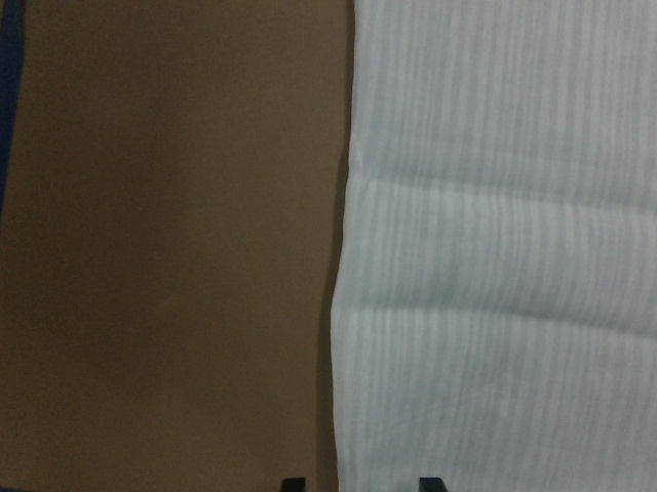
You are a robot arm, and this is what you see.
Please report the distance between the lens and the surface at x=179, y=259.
approx. 16.2 cm

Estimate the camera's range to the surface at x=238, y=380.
approx. 16.2 cm

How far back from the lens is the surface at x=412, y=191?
approx. 16.0 cm

